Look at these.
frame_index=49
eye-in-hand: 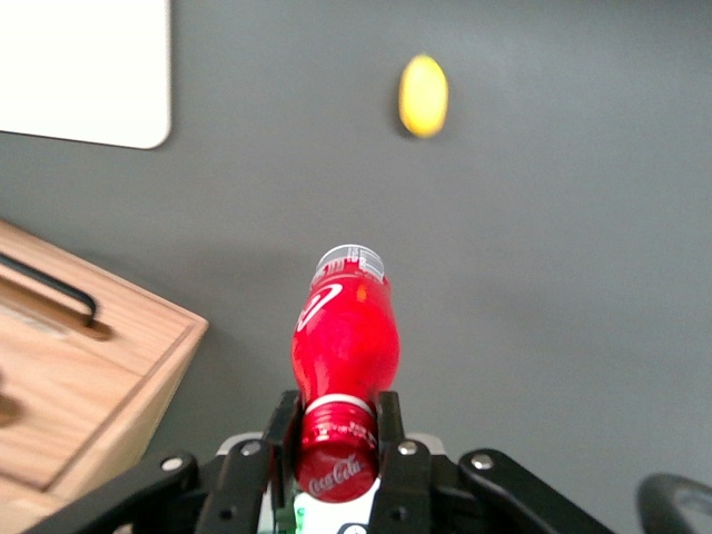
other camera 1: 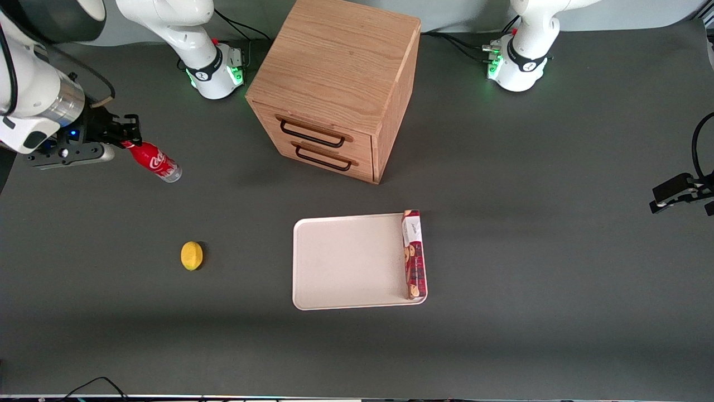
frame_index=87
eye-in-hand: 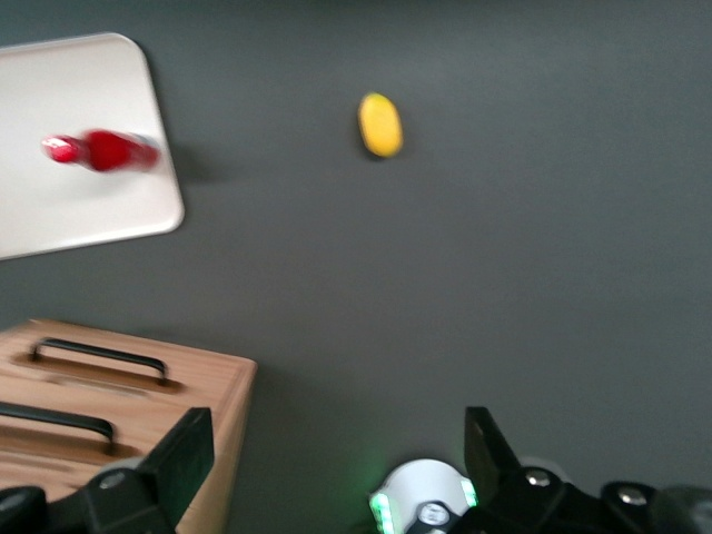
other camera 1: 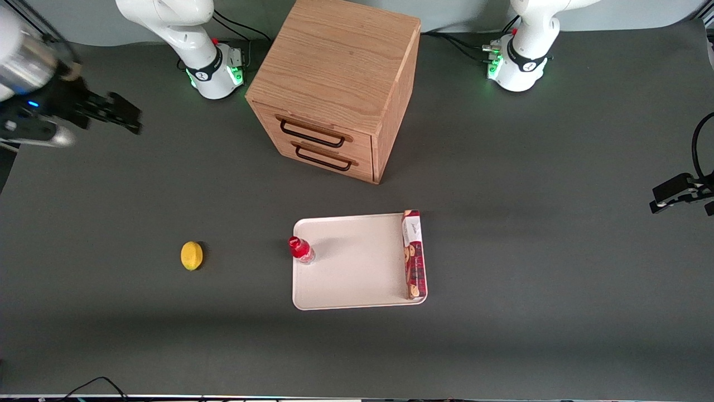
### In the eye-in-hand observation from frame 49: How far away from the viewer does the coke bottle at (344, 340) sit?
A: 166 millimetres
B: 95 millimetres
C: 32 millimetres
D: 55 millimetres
A

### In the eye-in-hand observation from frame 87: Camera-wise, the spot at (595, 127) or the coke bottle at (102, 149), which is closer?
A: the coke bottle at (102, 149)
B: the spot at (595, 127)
A

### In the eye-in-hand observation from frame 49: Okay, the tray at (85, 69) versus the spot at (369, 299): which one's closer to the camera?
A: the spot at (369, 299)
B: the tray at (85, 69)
A

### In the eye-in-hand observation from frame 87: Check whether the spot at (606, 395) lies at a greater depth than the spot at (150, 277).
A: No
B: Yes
B

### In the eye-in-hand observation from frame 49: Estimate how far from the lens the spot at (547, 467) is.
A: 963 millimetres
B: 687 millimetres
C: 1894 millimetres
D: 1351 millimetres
B

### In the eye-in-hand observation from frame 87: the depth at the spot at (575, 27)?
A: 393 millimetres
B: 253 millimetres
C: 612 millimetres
C

